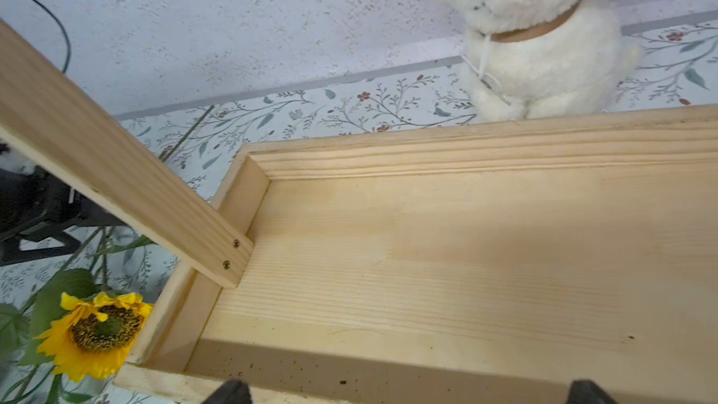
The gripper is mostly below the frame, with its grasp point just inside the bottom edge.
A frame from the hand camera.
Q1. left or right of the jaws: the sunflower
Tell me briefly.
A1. Easy: left.

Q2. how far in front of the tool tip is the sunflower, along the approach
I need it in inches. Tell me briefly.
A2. Approximately 7.2 inches.

